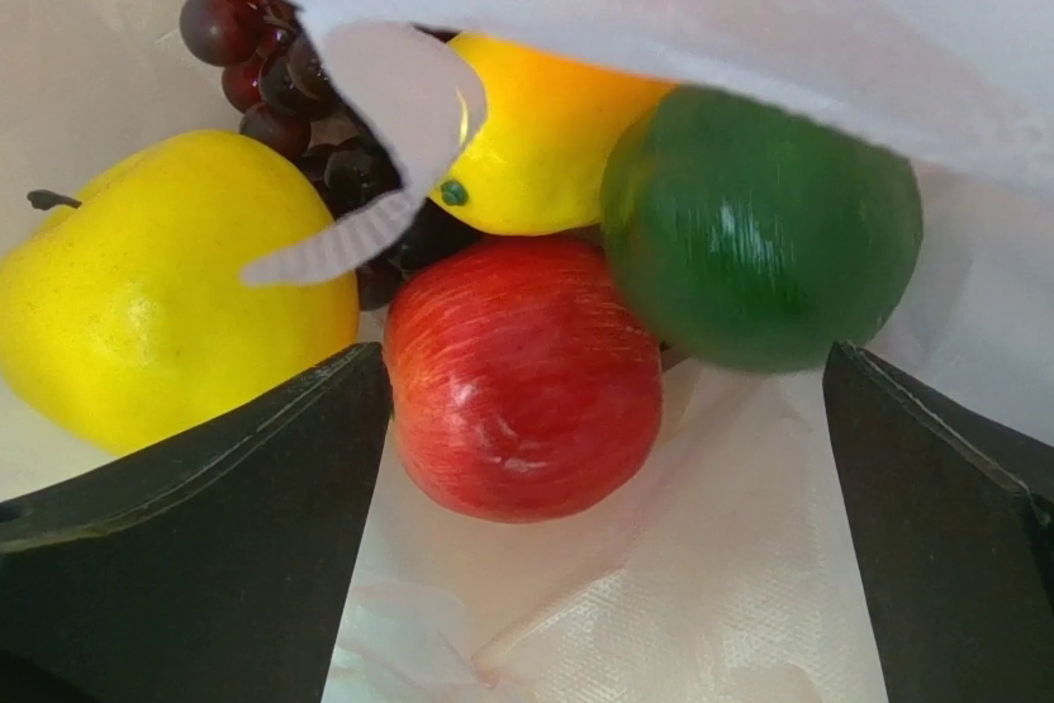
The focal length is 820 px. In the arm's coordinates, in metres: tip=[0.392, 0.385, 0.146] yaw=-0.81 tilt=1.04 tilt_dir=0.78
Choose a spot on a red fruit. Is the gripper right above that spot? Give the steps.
Red fruit: pixel (526, 381)
Spot straight below the gripper: (610, 375)
Offset right in the picture ≈ -0.019 m
Offset up in the picture ≈ -0.001 m
Picture right, in the arm's axes = (cos(yaw), sin(yaw)) = (cos(-0.81), sin(-0.81)) = (0.689, -0.724)
Picture up, in the arm's axes = (-sin(yaw), cos(yaw)) = (0.724, 0.689)
Move = offset right × picture right + offset up × picture up = -0.019 × (0.689, -0.724) + (-0.001) × (0.724, 0.689) = (-0.014, 0.013) m
Target = tip + move = (0.392, 0.385) + (-0.014, 0.013) = (0.378, 0.398) m
Distance to move = √((-0.014)² + 0.013²) = 0.019 m
Lined up (within 0.02 m)? 0.019 < 0.02, so yes
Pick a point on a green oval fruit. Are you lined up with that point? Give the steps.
Green oval fruit: pixel (759, 228)
Spot straight below the gripper: (610, 375)
Offset right in the picture ≈ 0.030 m
Offset up in the picture ≈ 0.028 m
Picture right, in the arm's axes = (cos(yaw), sin(yaw)) = (cos(-0.81), sin(-0.81)) = (0.689, -0.724)
Picture up, in the arm's axes = (-sin(yaw), cos(yaw)) = (0.724, 0.689)
Move = offset right × picture right + offset up × picture up = 0.030 × (0.689, -0.724) + 0.028 × (0.724, 0.689) = (0.041, -0.002) m
Target = tip + move = (0.392, 0.385) + (0.041, -0.002) = (0.433, 0.383) m
Distance to move = √(0.041² + (-0.002)²) = 0.041 m
Lined up (within 0.02 m)? 0.041 ≥ 0.02, so no
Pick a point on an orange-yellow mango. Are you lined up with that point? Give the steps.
Orange-yellow mango: pixel (540, 153)
Spot straight below the gripper: (610, 375)
Offset right in the picture ≈ -0.015 m
Offset up in the picture ≈ 0.049 m
Picture right, in the arm's axes = (cos(yaw), sin(yaw)) = (cos(-0.81), sin(-0.81)) = (0.689, -0.724)
Picture up, in the arm's axes = (-sin(yaw), cos(yaw)) = (0.724, 0.689)
Move = offset right × picture right + offset up × picture up = -0.015 × (0.689, -0.724) + 0.049 × (0.724, 0.689) = (0.025, 0.045) m
Target = tip + move = (0.392, 0.385) + (0.025, 0.045) = (0.417, 0.430) m
Distance to move = √(0.025² + 0.045²) = 0.051 m
Lined up (within 0.02 m)? 0.051 ≥ 0.02, so no
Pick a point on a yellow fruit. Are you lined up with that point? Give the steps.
Yellow fruit: pixel (151, 305)
Spot straight below the gripper: (610, 375)
Offset right in the picture ≈ -0.092 m
Offset up in the picture ≈ 0.013 m
Picture right, in the arm's axes = (cos(yaw), sin(yaw)) = (cos(-0.81), sin(-0.81)) = (0.689, -0.724)
Picture up, in the arm's axes = (-sin(yaw), cos(yaw)) = (0.724, 0.689)
Move = offset right × picture right + offset up × picture up = -0.092 × (0.689, -0.724) + 0.013 × (0.724, 0.689) = (-0.054, 0.076) m
Target = tip + move = (0.392, 0.385) + (-0.054, 0.076) = (0.338, 0.461) m
Distance to move = √((-0.054)² + 0.076²) = 0.093 m
Lined up (within 0.02 m)? 0.093 ≥ 0.02, so no
